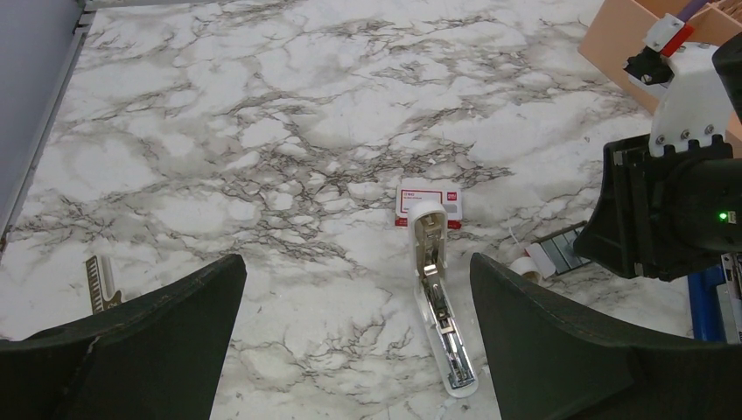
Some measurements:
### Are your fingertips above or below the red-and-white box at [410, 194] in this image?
The fingertips appear below the red-and-white box at [410, 194] in the image.

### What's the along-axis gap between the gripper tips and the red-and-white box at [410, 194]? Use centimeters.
It's 18.8 cm.

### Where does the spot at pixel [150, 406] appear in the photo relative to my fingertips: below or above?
The spot at pixel [150, 406] appears below the fingertips in the photo.

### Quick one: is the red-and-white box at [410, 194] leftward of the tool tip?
no

